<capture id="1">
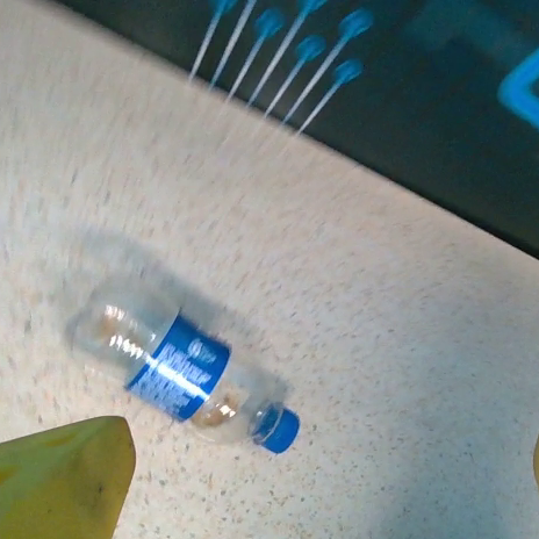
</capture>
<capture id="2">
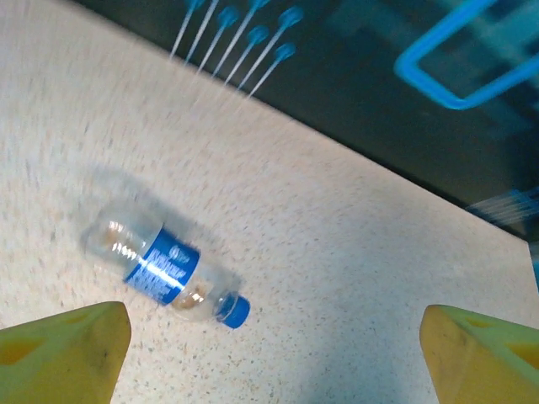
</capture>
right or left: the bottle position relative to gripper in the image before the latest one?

left

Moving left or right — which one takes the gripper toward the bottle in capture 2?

left

